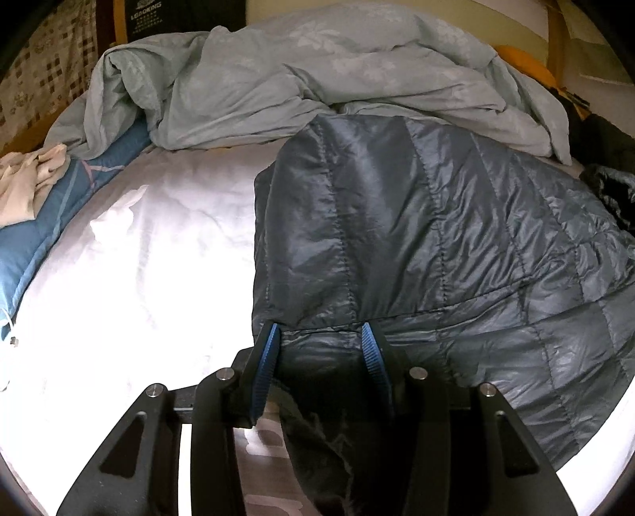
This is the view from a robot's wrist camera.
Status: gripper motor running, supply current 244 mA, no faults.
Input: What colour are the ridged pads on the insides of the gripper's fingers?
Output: Blue
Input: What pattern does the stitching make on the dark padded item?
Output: Lines of stitching divide it into long quilted panels.
Input: Distance of the white bed sheet near (139, 258) relative to the crumpled light grey-blue duvet near (318, 72) (inches)? Answer in JSON.
Output: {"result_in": 16.3}
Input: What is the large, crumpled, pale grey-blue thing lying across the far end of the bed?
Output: A duvet
Input: Which one is more in the foreground, the white bed sheet near (139, 258) or the crumpled light grey-blue duvet near (318, 72)? Answer in JSON.
Output: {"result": "white bed sheet"}
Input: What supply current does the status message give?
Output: 244 mA
